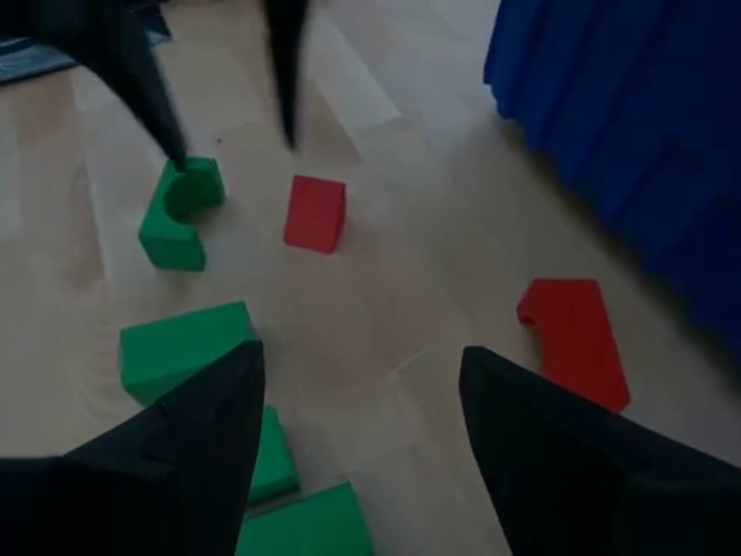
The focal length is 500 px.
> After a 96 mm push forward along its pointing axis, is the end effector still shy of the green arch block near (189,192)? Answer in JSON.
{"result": true}
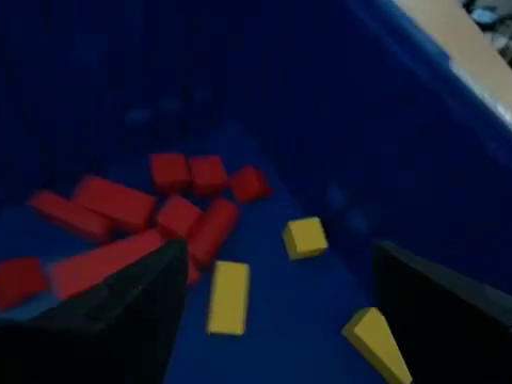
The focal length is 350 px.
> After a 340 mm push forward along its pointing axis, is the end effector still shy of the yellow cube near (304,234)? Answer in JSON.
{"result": false}
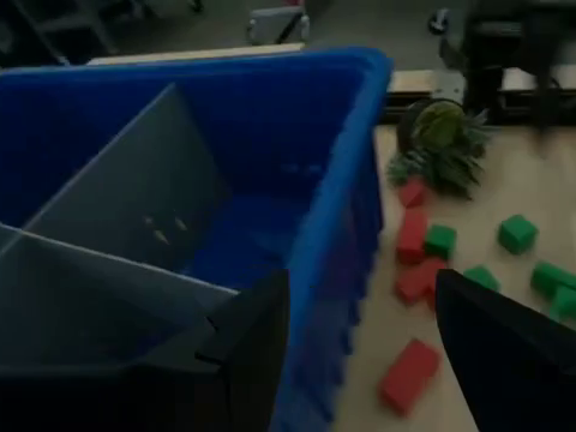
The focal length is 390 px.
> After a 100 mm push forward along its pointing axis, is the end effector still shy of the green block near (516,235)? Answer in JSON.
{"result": true}
